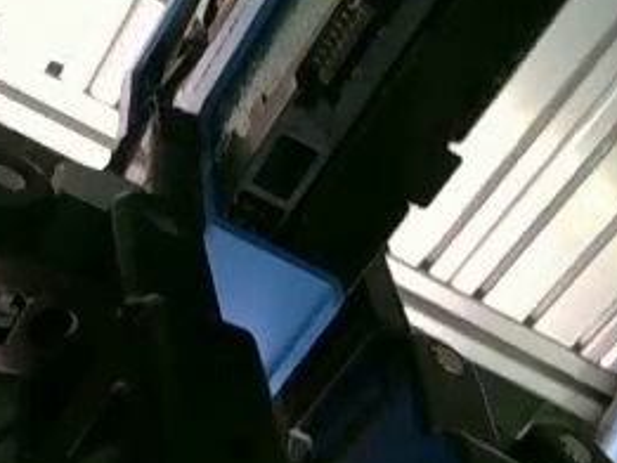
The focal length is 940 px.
The range from the camera to the spot at pixel <343, 310> is 14.2 centimeters.
The camera is separated from the spot at pixel <268, 88> by 13.0 centimeters.
The vector from the spot at pixel <268, 88> to the spot at pixel <135, 256> has a length of 3.7 centimeters.
The spot at pixel <495, 282> appears at a camera distance of 57.2 centimeters.
From the look of it, the spot at pixel <530, 64> is 51.0 centimeters from the camera.
